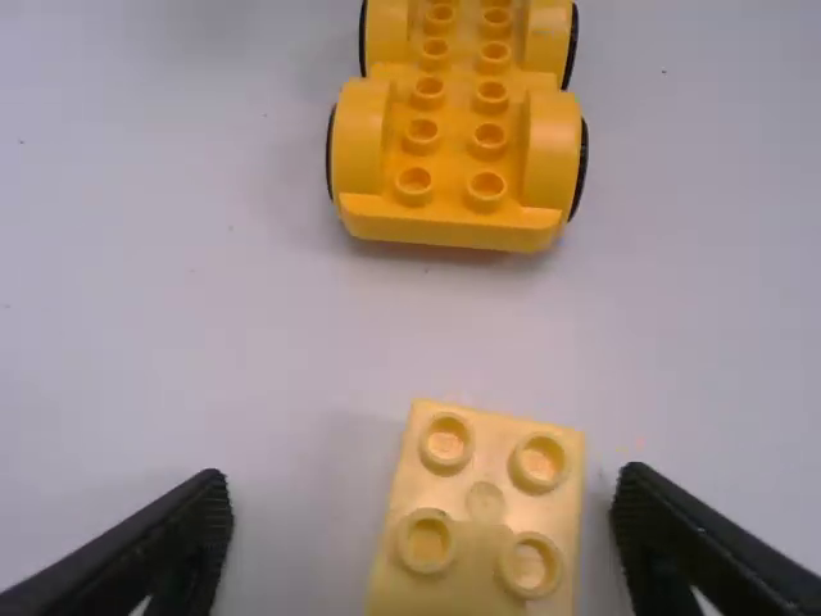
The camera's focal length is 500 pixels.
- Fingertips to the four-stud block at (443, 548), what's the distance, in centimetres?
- 1.4 cm
